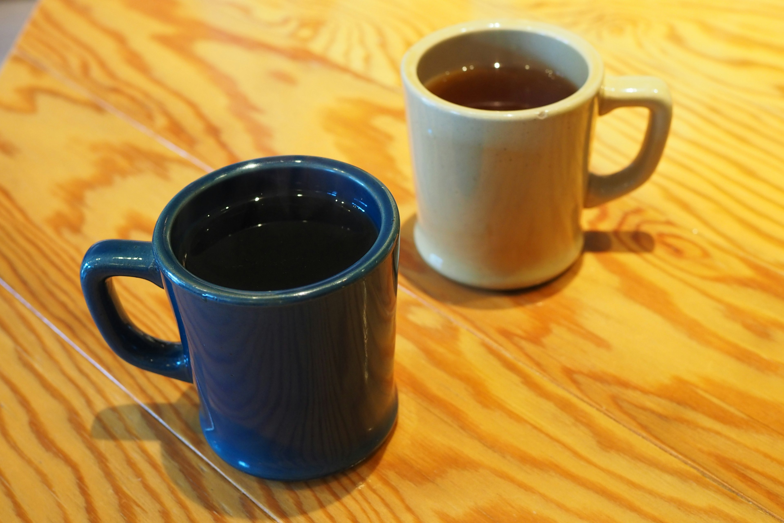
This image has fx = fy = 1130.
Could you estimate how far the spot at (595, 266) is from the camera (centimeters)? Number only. 51.8
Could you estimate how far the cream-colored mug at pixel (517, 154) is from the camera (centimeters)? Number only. 45.8
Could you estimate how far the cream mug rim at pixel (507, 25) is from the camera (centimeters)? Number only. 51.4
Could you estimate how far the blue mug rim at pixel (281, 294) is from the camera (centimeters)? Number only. 36.6
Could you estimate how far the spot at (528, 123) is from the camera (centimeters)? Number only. 44.8
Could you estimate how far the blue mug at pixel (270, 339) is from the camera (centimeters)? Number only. 37.6
